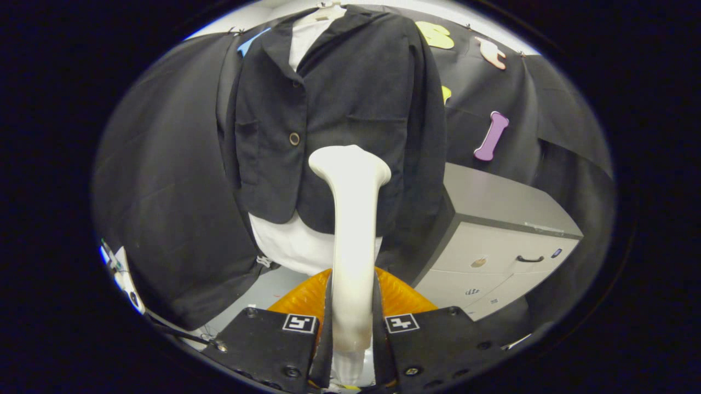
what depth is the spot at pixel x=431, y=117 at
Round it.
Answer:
25 centimeters
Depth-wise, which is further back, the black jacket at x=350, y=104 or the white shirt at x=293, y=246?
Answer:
The white shirt
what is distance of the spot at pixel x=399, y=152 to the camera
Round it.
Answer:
27 centimeters
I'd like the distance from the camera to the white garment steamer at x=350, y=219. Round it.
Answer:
14 centimeters
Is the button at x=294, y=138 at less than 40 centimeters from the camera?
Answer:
Yes
